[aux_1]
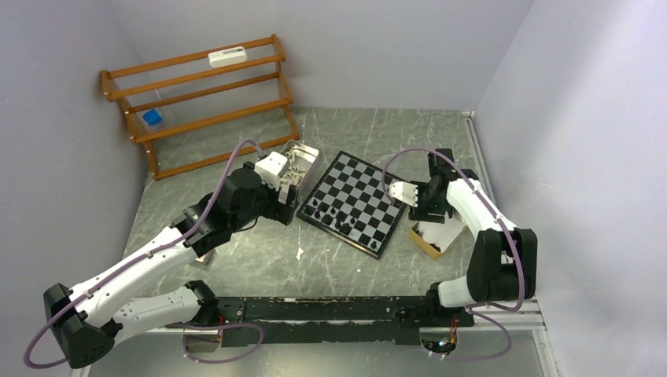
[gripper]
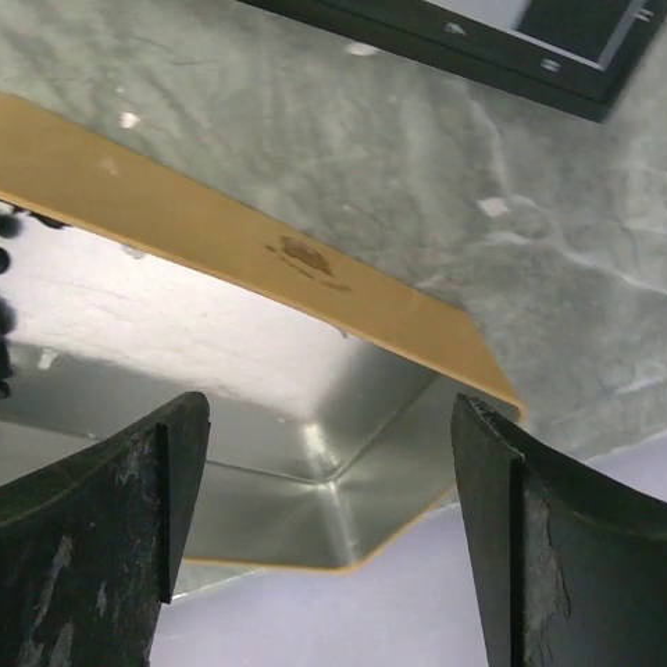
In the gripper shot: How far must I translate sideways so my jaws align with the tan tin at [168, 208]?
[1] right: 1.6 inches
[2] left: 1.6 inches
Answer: [2]
